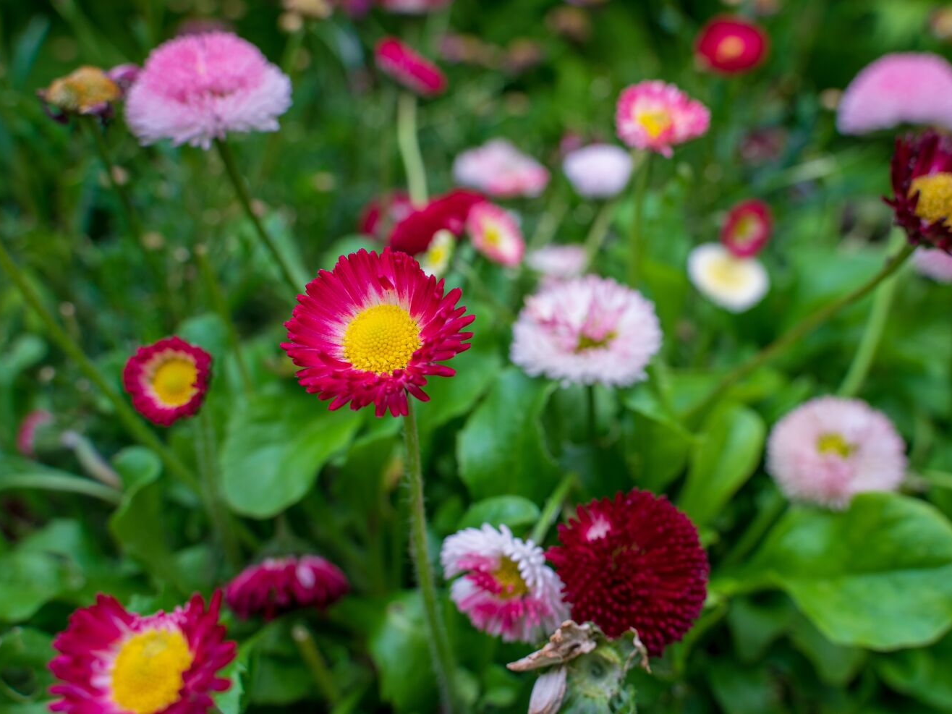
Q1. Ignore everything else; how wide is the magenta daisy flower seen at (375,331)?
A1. Width-wise, the magenta daisy flower seen at (375,331) comes in at 3.3 cm.

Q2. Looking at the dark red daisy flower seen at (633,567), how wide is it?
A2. The span of the dark red daisy flower seen at (633,567) from edge to edge is 3.1 cm.

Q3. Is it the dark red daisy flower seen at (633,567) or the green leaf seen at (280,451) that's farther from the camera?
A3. Of the dark red daisy flower seen at (633,567) and the green leaf seen at (280,451), the one sitting further away is the green leaf.

